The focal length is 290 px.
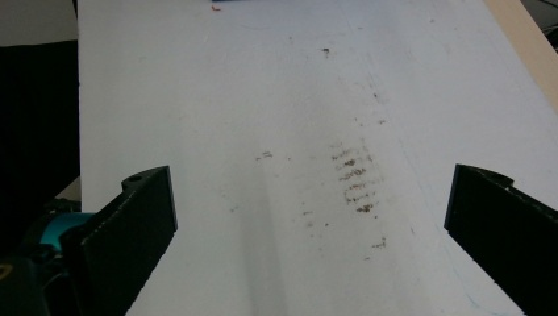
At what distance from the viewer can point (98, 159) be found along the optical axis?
0.827 ft

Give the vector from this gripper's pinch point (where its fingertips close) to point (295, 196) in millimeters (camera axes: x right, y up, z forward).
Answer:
(6, -29, 147)

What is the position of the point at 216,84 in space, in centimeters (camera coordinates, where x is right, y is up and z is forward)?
(-6.3, 7.4, 29.2)

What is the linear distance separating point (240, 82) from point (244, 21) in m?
0.082

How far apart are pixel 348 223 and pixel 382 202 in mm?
40

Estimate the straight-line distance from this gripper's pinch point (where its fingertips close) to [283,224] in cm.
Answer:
14.7

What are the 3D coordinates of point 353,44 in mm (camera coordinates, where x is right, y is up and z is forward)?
(87, 131, 330)

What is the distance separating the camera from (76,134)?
0.375 m

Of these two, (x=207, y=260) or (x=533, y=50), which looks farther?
(x=533, y=50)

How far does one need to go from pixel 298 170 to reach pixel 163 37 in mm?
203

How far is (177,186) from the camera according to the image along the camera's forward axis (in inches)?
9.91

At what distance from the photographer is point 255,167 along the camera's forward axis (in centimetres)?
26.5

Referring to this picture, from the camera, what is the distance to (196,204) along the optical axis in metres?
0.248

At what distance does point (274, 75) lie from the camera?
0.994 ft

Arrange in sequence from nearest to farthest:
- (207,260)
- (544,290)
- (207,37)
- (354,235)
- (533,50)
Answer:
(544,290) < (207,260) < (354,235) < (207,37) < (533,50)

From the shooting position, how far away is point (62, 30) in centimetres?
106.5

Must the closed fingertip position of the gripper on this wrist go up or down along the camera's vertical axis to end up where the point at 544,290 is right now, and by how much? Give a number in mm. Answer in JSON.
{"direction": "down", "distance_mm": 24}

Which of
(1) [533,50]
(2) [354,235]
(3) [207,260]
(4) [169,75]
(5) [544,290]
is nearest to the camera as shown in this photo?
(5) [544,290]

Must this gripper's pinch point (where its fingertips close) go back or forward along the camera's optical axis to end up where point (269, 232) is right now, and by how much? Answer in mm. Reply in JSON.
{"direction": "forward", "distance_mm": 134}

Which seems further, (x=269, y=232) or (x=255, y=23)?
(x=255, y=23)

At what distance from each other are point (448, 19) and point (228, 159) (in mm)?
334

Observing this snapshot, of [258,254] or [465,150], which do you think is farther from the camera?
[465,150]

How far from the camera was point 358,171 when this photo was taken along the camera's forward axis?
275 mm

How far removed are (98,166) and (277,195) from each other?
0.160m

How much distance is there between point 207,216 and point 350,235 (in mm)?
126

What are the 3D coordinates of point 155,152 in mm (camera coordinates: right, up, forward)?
(-112, 5, 260)

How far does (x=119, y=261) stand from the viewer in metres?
0.068
